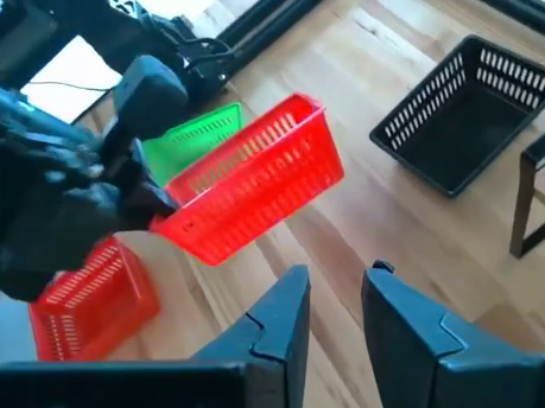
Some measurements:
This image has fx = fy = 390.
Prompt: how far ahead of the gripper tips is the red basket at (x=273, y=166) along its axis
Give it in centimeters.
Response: 18 centimeters

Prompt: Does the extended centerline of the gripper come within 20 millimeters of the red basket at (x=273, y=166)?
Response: no

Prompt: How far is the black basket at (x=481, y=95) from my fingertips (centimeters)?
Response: 41 centimeters

